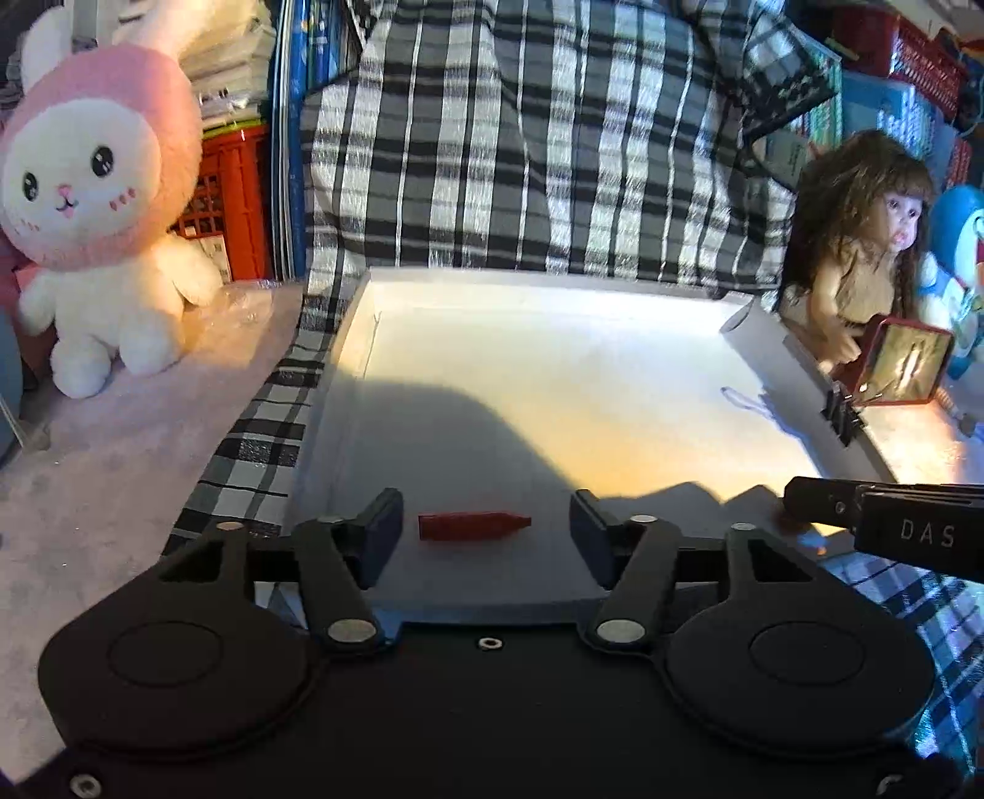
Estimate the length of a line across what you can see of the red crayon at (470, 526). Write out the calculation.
True size ~ 4.6 cm
Endpoints: (419, 527), (529, 525)
Apparent size = sqrt((529 - 419)**2 + (527 - 525)**2) = 110 px
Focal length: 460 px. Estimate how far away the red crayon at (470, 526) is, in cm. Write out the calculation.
Depth = focal length * true size / apparent size = 460 * 4.6 / 110 = 19.2 cm
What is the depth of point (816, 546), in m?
0.179
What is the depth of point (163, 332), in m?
0.253
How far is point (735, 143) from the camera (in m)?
0.296
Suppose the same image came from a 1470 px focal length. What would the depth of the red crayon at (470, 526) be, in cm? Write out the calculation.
Depth = focal length * true size / apparent size = 1470 * 4.6 / 110 = 61.5 cm
